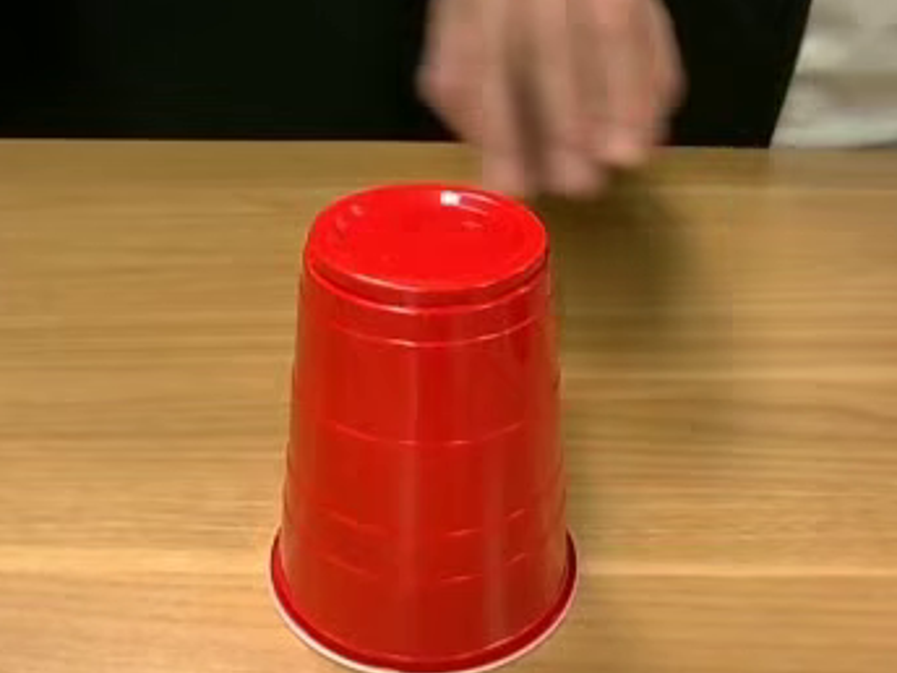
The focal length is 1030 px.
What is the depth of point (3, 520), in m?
0.334
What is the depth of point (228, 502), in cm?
34.3
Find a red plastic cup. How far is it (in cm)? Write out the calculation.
Position in the image: (426, 551)
Endpoints: (290, 431), (559, 431)
Span in pixels = 559 − 290 = 269 px
Physical span ≈ 7.2 cm
Depth = focal length × physical span / span in pixels = 1030 × 7.2 / 269 = 27.6 cm
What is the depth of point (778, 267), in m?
0.488
